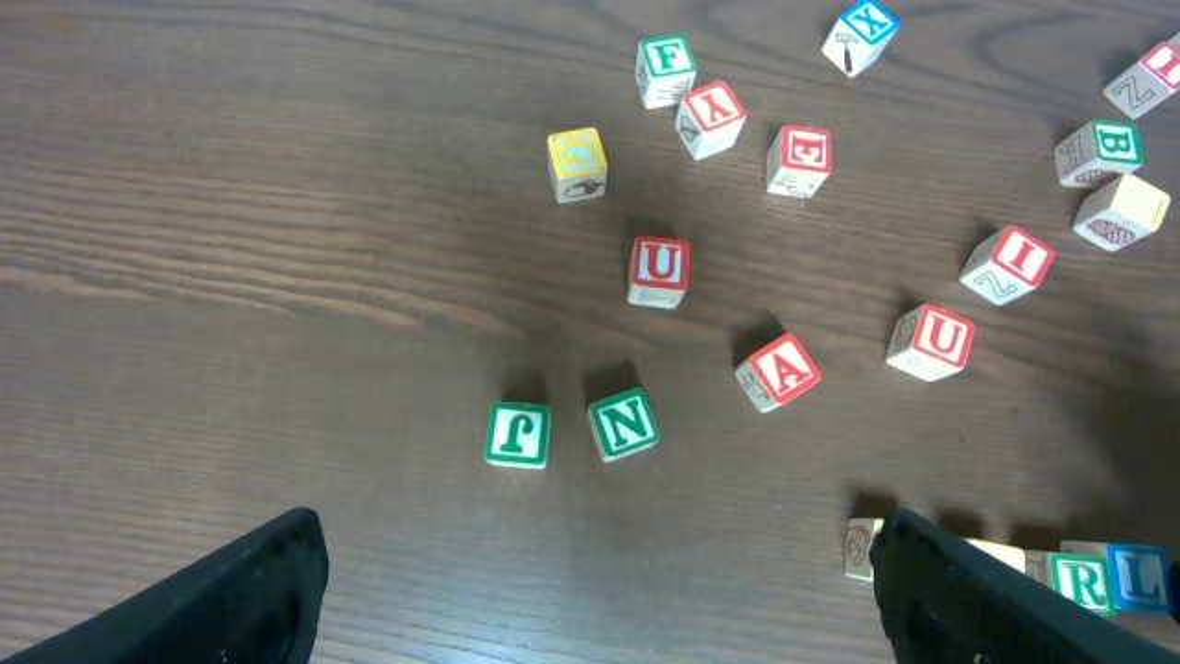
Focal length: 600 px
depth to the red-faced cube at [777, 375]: 32 centimeters
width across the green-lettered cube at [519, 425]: 3 centimeters
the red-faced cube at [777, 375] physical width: 4 centimeters
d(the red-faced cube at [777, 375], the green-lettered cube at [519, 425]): 14 centimeters
